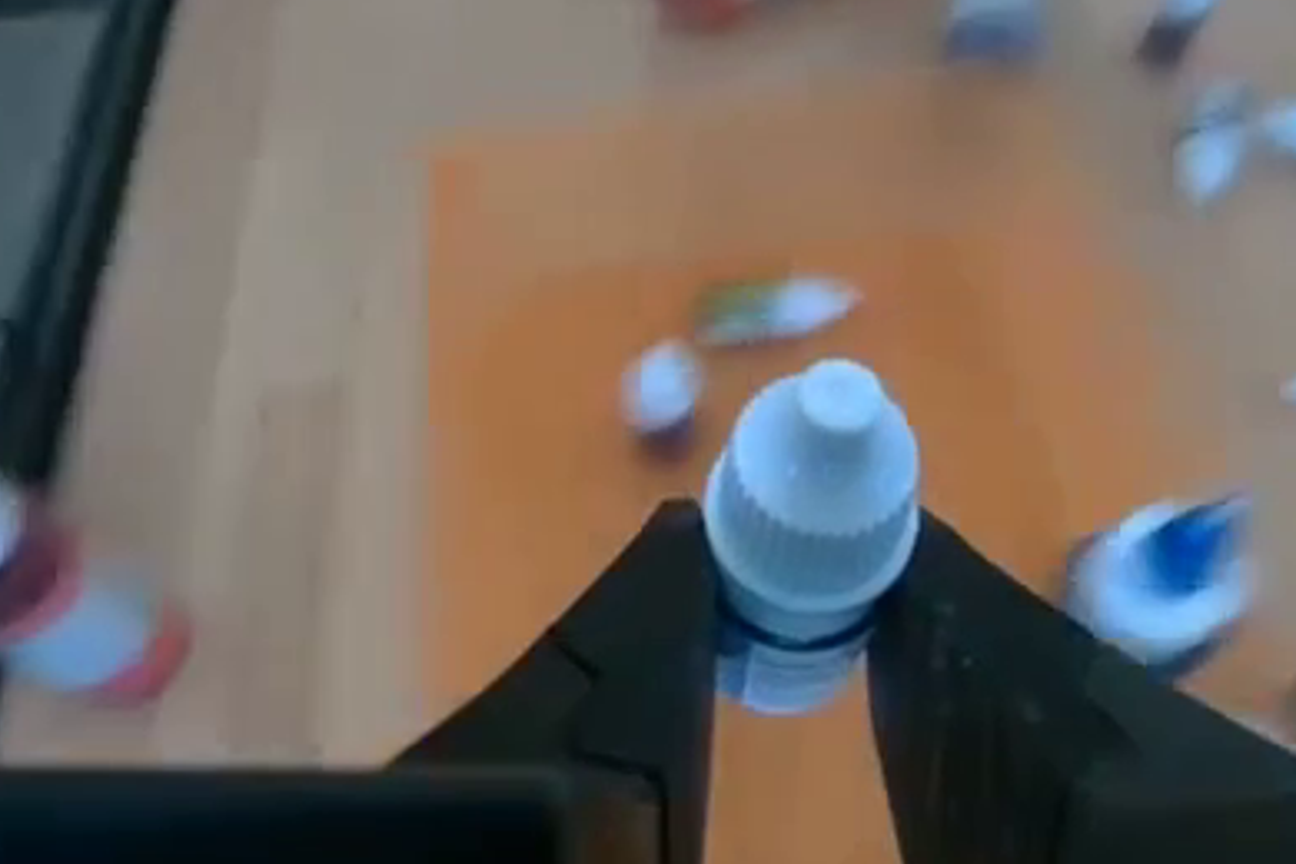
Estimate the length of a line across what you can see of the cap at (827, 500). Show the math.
Real size ≈ 1.7 cm
Edge pixels: (706, 500), (915, 500)
Apparent size = 915 − 706 = 209 px
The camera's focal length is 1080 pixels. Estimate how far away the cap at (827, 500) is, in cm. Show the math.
Depth = focal length × real size ÷ apparent size = 1080 × 1.7 ÷ 209 = 8.8 cm
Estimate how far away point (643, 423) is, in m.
0.311
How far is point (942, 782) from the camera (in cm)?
8.3
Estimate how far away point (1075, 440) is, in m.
0.335
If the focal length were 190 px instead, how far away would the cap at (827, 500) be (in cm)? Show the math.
Depth = focal length × real size ÷ apparent size = 190 × 1.7 ÷ 209 = 1.5 cm
